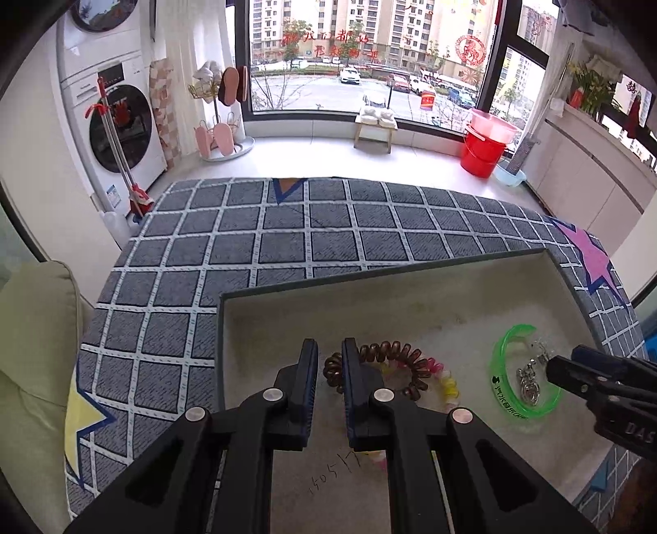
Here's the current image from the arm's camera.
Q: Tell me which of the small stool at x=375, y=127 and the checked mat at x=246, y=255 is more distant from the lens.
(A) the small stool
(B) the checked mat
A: A
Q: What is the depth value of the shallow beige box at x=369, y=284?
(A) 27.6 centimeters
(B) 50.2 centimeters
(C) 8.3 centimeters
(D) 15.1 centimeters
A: D
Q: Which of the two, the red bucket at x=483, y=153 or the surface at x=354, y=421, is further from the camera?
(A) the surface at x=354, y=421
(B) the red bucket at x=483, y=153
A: B
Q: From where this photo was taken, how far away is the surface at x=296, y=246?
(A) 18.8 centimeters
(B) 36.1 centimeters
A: A
